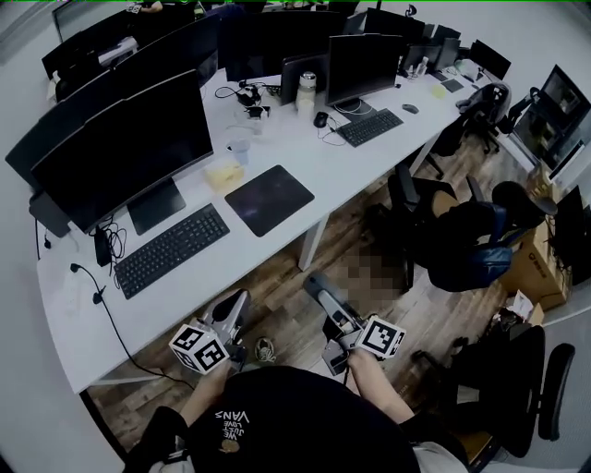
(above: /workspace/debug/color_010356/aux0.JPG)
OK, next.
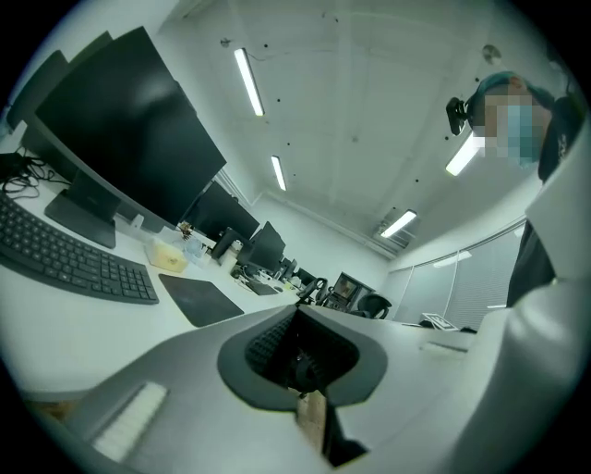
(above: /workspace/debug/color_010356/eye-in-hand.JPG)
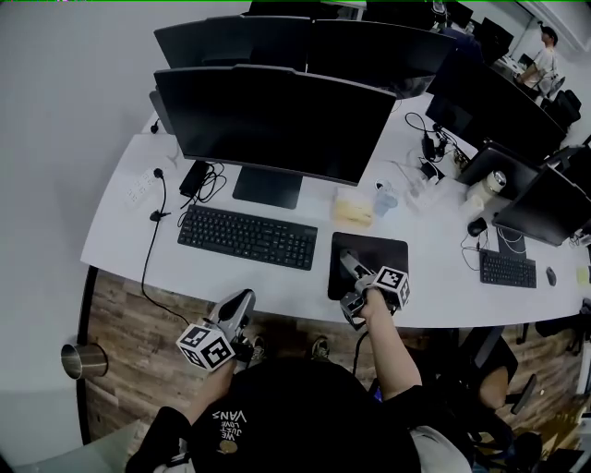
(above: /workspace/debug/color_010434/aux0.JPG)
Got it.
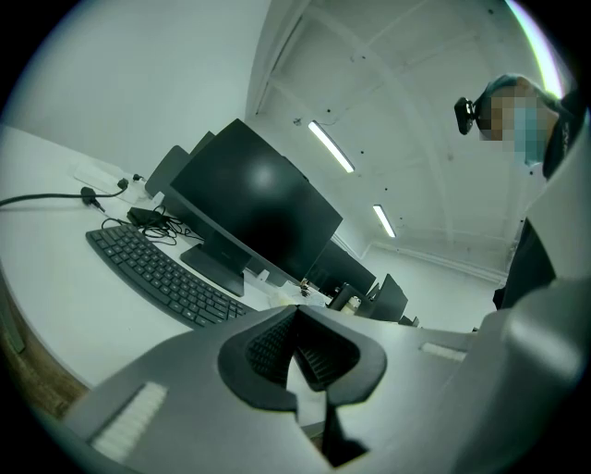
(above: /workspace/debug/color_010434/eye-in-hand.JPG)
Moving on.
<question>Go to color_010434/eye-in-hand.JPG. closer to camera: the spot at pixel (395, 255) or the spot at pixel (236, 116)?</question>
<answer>The spot at pixel (236, 116)</answer>
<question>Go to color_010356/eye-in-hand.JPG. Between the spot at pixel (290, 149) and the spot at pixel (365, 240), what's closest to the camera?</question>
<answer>The spot at pixel (290, 149)</answer>
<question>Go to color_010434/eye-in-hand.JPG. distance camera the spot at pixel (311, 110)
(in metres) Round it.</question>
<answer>About 2.4 meters</answer>
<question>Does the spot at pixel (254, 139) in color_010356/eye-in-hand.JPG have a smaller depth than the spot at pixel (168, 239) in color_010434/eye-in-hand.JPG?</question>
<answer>No</answer>
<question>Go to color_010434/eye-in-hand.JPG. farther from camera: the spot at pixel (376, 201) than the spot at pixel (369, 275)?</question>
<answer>Yes</answer>
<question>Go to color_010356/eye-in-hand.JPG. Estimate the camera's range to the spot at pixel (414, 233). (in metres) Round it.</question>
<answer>About 3.2 meters</answer>
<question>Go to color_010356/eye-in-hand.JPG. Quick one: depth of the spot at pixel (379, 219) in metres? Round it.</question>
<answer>About 3.8 meters</answer>
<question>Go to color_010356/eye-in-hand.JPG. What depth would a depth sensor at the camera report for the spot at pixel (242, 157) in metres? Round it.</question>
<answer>About 3.8 meters</answer>
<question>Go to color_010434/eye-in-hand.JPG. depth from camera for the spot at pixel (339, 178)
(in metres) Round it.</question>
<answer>About 3.8 meters</answer>
